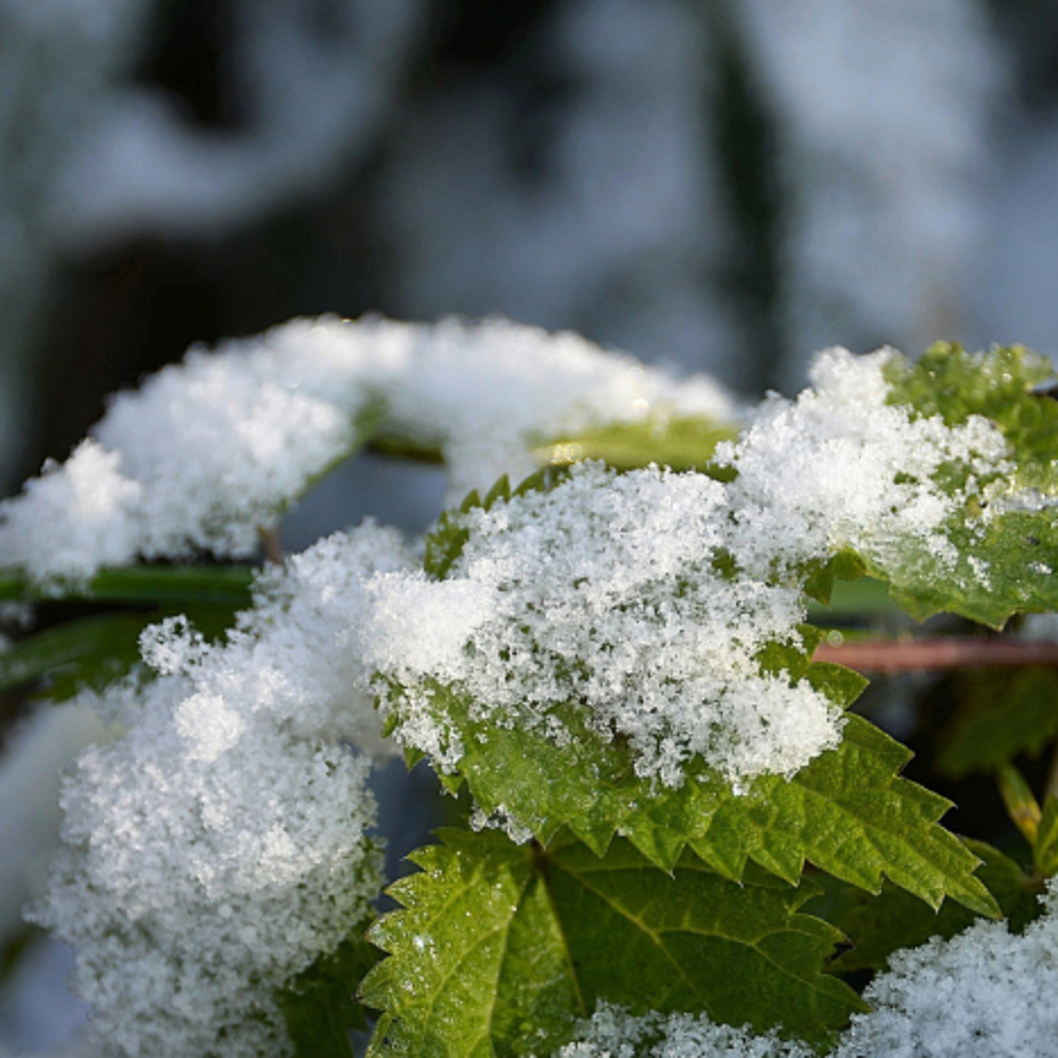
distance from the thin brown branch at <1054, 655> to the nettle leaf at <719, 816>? 5.3 cm
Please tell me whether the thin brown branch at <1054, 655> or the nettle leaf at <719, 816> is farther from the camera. the thin brown branch
